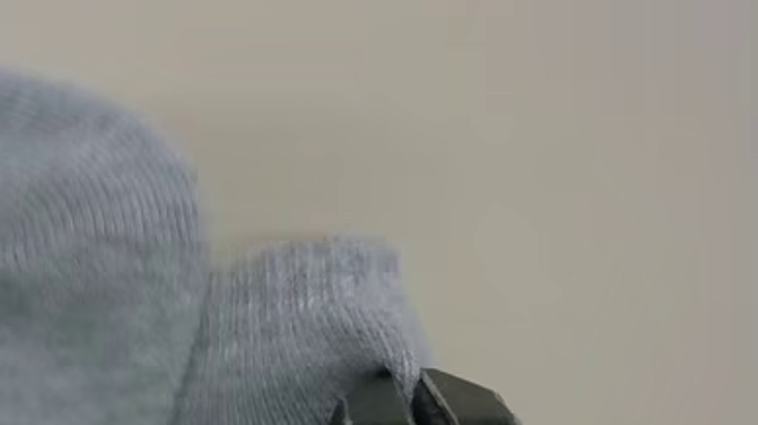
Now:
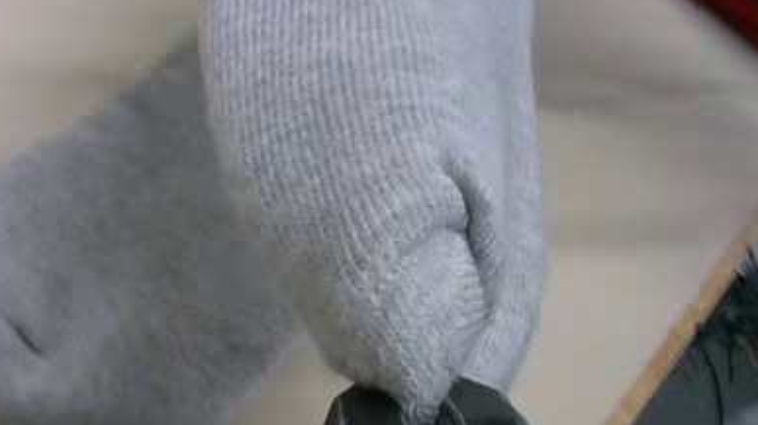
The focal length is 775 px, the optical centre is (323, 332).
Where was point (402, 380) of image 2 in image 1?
moved
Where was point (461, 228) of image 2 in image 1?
moved
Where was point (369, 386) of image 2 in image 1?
on the gripper
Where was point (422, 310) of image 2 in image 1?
moved
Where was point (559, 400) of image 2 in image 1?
out of view
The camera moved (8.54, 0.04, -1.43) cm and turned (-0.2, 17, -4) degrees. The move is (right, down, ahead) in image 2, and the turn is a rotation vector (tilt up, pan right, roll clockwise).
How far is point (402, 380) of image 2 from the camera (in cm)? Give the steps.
Match in image 1: it moved, so can't triangulate
Estimated depth ≈ 8.1 cm
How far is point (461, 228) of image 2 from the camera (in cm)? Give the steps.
Match in image 1: it moved, so can't triangulate
Estimated depth ≈ 9.3 cm
